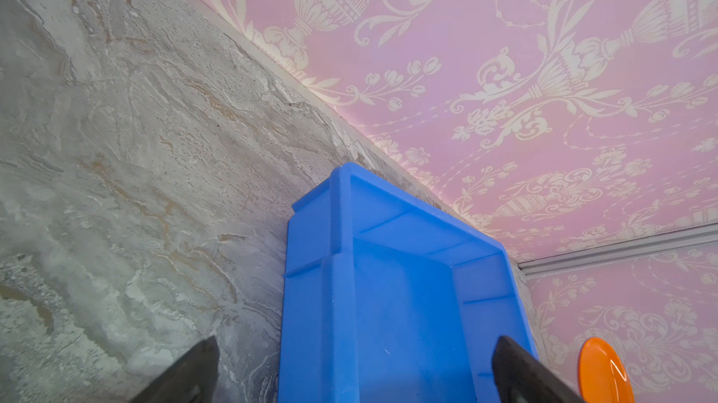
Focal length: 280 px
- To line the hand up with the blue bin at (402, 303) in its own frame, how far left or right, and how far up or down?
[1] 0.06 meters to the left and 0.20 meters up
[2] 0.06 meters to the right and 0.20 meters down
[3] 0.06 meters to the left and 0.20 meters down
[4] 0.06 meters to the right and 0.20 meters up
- 2
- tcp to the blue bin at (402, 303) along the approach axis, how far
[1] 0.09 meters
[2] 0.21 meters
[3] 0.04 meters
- 2
